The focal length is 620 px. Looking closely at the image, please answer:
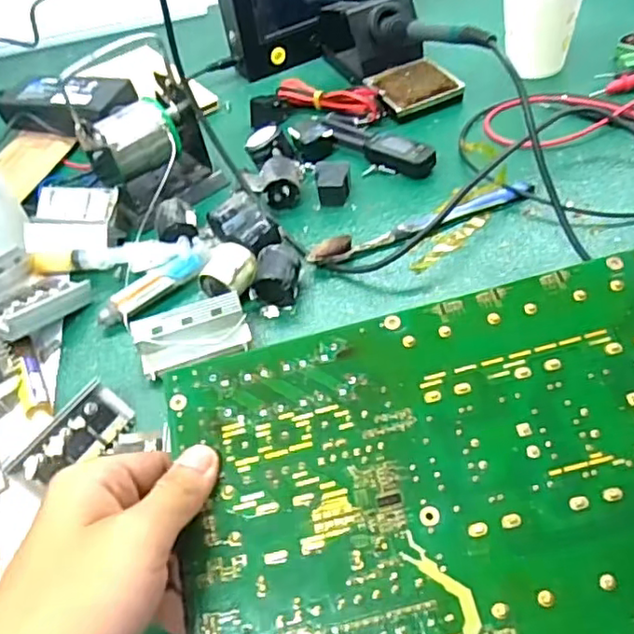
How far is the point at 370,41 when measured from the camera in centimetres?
57.5

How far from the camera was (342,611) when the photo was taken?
0.240 m

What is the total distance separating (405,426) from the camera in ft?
0.897

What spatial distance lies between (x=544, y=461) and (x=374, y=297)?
0.182 metres

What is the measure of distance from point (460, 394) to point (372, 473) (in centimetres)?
5.3

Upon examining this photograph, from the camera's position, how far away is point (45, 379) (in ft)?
1.317

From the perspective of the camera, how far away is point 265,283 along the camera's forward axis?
40.8cm

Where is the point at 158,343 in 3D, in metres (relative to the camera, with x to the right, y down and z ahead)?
(-0.098, 0.016, 0.384)

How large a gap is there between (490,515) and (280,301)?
21.0 centimetres

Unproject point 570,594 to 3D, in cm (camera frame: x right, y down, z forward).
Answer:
(9.6, 10.5, 23.3)

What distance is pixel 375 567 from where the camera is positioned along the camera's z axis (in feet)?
0.810

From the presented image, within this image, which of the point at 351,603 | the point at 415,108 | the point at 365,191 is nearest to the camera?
the point at 351,603

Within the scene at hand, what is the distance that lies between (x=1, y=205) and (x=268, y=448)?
329mm

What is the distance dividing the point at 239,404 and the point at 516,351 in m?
0.131

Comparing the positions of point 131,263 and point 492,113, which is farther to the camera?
point 492,113

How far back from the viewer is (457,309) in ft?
0.980

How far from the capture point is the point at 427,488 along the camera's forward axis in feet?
0.850

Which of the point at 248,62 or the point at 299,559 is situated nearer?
the point at 299,559

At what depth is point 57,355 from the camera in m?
0.419

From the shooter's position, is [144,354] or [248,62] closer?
[144,354]

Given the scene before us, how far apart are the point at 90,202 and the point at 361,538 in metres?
0.362

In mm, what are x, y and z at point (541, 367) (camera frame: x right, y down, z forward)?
(101, 23, 279)

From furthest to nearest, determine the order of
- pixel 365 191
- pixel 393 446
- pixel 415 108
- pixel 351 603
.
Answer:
pixel 415 108 → pixel 365 191 → pixel 393 446 → pixel 351 603
